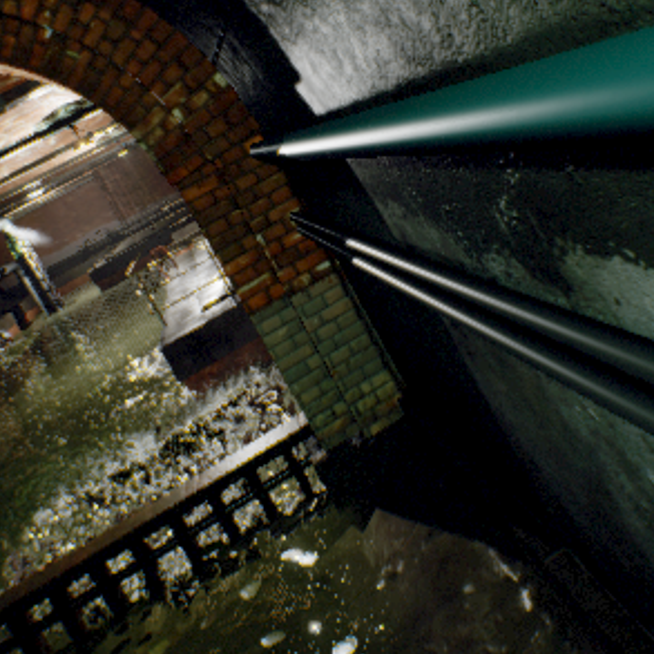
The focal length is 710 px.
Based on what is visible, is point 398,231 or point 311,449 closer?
point 398,231

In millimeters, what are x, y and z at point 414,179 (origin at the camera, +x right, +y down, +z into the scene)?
(250, -431, 2000)

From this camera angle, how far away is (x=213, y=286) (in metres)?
14.4

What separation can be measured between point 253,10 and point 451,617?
2921mm

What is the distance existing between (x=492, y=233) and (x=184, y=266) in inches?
755

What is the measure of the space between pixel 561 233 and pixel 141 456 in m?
25.0

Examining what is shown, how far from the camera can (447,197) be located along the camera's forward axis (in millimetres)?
1826

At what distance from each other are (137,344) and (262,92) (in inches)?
1382

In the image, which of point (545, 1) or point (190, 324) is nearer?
point (545, 1)

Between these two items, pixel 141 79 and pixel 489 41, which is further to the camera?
pixel 141 79

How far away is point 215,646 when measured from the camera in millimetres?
5014

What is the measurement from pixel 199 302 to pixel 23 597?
8.92 metres

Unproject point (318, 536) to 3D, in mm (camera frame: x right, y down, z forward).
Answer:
(-59, 1335, 5163)

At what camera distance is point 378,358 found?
492 cm

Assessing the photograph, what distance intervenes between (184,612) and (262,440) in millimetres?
1280

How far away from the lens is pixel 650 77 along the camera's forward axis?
0.63 metres

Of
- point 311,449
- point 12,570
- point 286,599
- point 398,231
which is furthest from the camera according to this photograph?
point 12,570

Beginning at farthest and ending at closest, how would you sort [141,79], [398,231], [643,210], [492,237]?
[141,79] > [398,231] > [492,237] > [643,210]

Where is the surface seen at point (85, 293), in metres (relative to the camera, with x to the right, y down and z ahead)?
(-15.40, -2.49, 46.04)

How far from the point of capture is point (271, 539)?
550cm

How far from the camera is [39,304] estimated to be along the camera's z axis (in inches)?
1672

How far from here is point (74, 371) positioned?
4071 centimetres

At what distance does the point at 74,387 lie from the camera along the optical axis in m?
37.8
